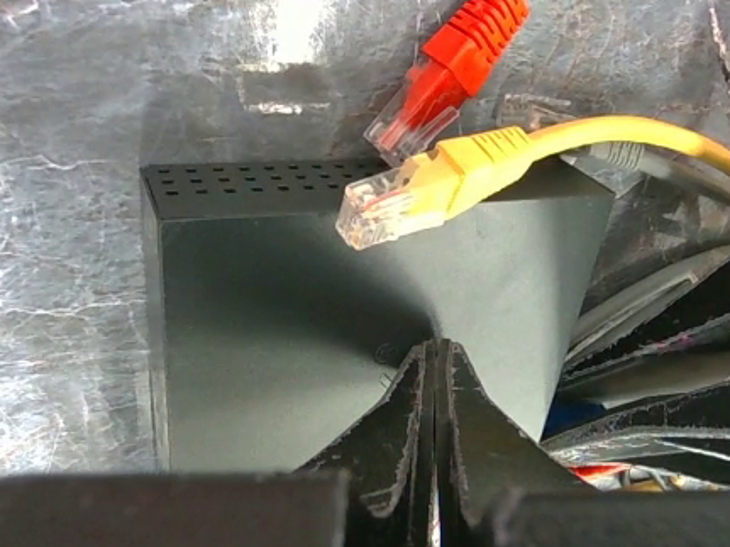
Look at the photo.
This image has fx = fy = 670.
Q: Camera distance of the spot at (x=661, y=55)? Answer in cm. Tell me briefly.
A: The z-distance from the camera to the spot at (x=661, y=55) is 16.9 centimeters.
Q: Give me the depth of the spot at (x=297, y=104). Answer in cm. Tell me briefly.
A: The distance from the camera to the spot at (x=297, y=104) is 13.7 centimeters.
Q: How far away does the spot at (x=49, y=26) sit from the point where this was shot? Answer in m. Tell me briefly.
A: The distance from the camera to the spot at (x=49, y=26) is 0.114 meters.
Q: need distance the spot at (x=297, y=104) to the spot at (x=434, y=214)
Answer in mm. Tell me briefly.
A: The straight-line distance between the spot at (x=297, y=104) and the spot at (x=434, y=214) is 36 millimeters.
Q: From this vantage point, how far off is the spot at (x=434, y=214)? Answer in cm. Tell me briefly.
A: The spot at (x=434, y=214) sits 13.0 centimeters from the camera.
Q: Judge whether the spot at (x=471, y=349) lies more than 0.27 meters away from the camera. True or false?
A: False.
